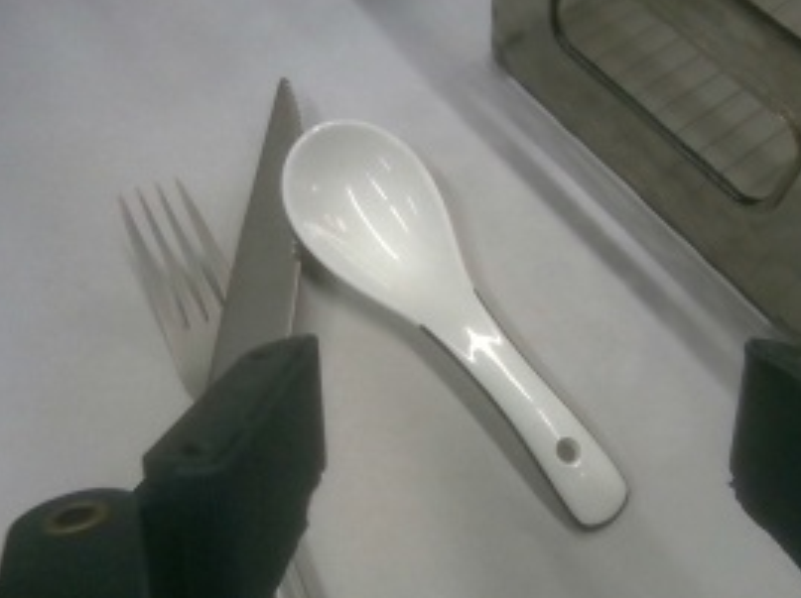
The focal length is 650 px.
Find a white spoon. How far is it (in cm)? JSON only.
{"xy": [367, 215], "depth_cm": 18.9}
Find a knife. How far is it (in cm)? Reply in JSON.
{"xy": [257, 316], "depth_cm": 17.6}
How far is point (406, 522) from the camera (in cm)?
16.3
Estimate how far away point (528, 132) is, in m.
0.217
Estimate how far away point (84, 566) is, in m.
0.056
